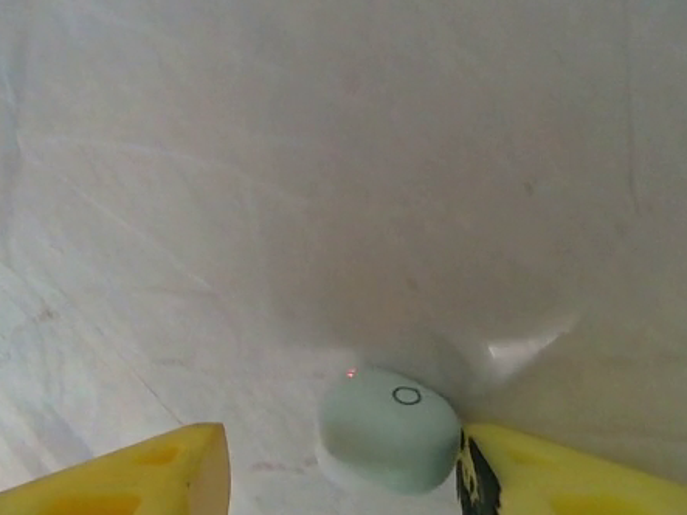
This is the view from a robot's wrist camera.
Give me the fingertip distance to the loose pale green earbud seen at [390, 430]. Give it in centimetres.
approx 1.1 centimetres
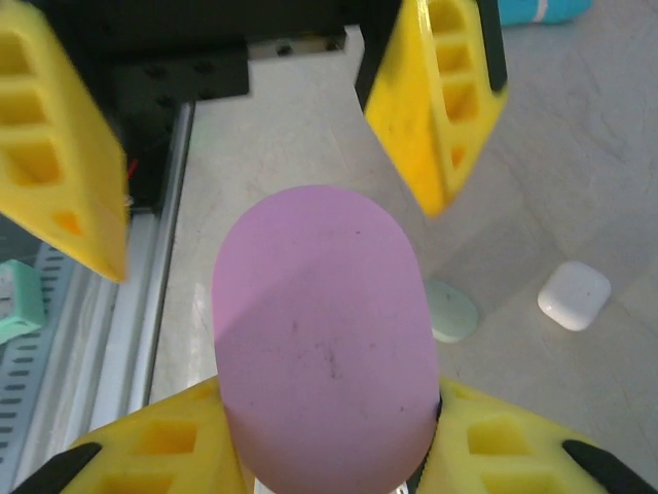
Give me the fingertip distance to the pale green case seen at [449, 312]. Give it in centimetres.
approx 25.6 centimetres
